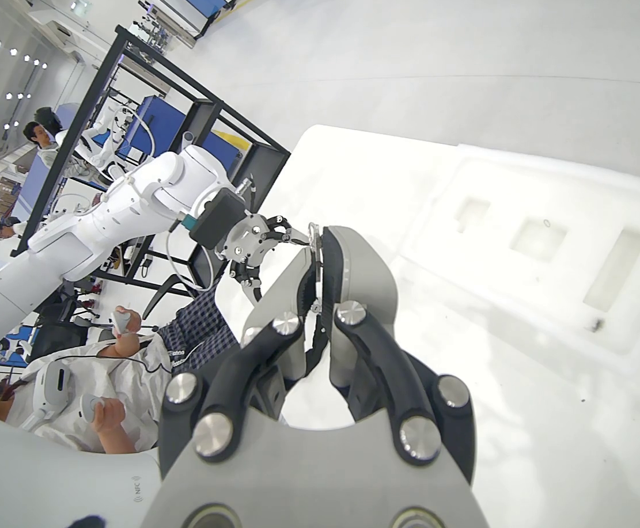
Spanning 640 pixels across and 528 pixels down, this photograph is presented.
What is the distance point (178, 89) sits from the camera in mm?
1132

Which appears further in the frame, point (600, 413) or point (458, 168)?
point (458, 168)

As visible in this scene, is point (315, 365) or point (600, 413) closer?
point (600, 413)

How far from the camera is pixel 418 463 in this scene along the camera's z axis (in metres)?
0.057

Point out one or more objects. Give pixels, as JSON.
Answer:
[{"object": "small silver key", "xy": [313, 240]}]

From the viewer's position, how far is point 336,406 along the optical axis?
487mm

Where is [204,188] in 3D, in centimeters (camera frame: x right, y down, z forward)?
(-17.3, -11.2, 40.3)

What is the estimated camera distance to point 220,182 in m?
0.411

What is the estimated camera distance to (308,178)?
28.10 inches

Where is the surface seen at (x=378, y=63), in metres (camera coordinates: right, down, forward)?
(0.365, -1.292, 1.642)

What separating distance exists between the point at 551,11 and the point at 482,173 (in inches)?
54.06

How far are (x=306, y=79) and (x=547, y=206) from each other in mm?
2383

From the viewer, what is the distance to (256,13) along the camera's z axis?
3.693m

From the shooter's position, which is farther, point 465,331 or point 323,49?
point 323,49

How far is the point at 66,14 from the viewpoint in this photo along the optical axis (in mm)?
4396

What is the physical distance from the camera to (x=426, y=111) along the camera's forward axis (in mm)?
1297

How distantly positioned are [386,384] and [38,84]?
762.3 cm

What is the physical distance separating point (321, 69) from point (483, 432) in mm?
2473
